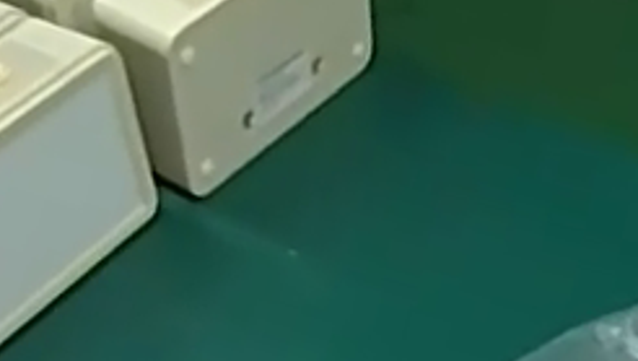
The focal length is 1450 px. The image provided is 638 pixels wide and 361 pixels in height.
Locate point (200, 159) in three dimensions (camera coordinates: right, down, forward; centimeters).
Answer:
(-5.7, -1.0, 69.8)

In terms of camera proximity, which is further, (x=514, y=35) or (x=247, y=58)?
(x=514, y=35)

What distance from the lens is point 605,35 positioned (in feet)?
2.750

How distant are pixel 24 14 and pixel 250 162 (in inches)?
5.28

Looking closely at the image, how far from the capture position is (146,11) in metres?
0.659

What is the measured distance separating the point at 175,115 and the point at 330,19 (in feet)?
0.345

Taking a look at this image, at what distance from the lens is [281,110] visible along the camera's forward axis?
0.727 metres

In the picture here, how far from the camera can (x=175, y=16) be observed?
2.146 ft

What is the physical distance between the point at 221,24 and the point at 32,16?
88 millimetres

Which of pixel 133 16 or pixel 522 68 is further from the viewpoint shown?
pixel 522 68

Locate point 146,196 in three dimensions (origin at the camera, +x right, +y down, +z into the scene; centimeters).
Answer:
(-8.3, 0.7, 69.7)

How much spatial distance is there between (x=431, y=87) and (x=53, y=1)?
0.219 m

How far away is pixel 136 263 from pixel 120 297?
0.018m

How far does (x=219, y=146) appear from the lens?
2.305 feet

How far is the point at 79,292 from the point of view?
67.5 centimetres

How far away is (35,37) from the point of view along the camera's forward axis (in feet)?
2.110

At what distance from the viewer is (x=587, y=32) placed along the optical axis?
84.0cm

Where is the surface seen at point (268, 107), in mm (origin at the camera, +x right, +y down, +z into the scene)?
(-25, -36, 720)

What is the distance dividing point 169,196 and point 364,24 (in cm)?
14.1

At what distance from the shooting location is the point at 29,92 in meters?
0.619
